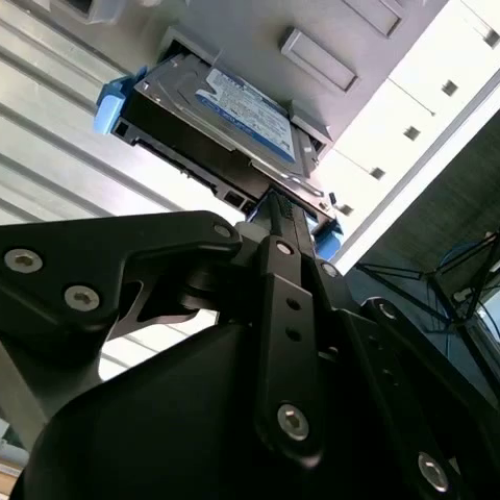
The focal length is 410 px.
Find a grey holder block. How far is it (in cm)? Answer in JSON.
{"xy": [299, 47], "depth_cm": 27.3}
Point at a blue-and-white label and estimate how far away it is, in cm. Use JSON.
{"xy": [236, 101], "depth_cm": 22.8}
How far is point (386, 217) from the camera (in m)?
0.354
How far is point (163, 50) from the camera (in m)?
0.251
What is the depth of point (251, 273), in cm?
11.2
